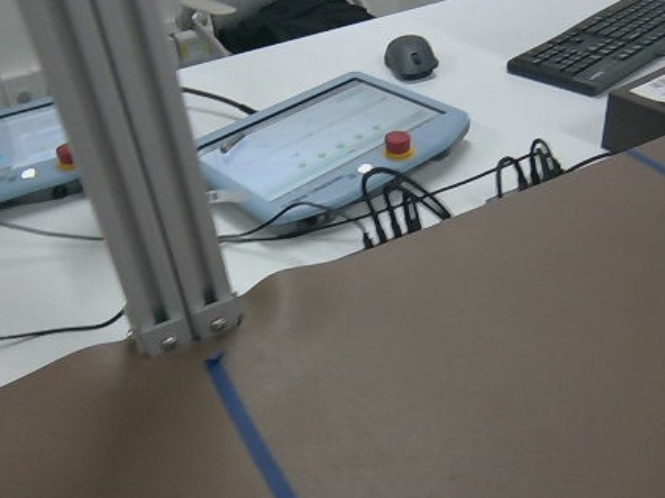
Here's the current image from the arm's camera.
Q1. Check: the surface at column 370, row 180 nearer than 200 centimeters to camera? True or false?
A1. True

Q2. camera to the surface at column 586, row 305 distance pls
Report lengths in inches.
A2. The camera is 18.4 inches from the surface at column 586, row 305.

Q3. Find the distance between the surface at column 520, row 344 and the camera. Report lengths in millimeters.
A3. That's 443 millimeters.

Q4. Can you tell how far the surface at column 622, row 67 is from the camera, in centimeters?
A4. Looks like 95.2 centimeters.

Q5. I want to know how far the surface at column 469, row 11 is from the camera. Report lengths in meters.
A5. Estimated at 1.221 meters.

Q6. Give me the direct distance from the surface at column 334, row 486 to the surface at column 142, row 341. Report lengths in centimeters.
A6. I'd say 15.4 centimeters.

